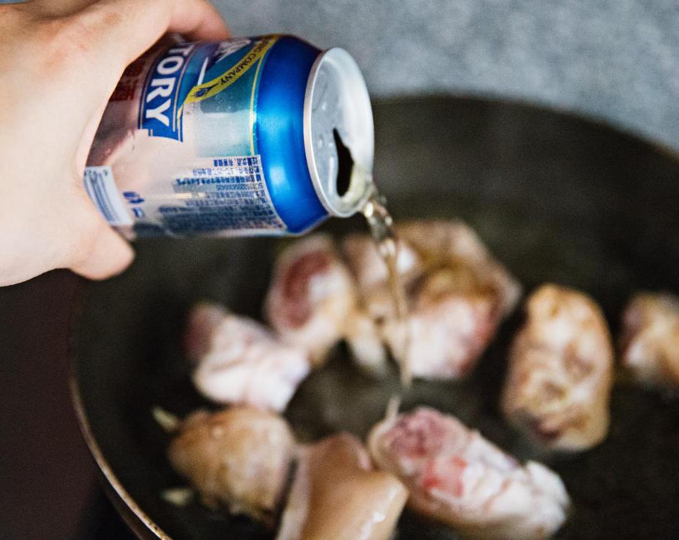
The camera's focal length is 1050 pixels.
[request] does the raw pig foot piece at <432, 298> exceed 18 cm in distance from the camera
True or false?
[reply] True.
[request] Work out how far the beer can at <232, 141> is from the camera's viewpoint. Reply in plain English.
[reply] It's roughly 32.8 cm from the lens.
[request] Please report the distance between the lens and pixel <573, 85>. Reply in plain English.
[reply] Depth: 48.3 cm.
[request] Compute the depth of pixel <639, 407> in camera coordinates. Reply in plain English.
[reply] Around 42.6 cm.
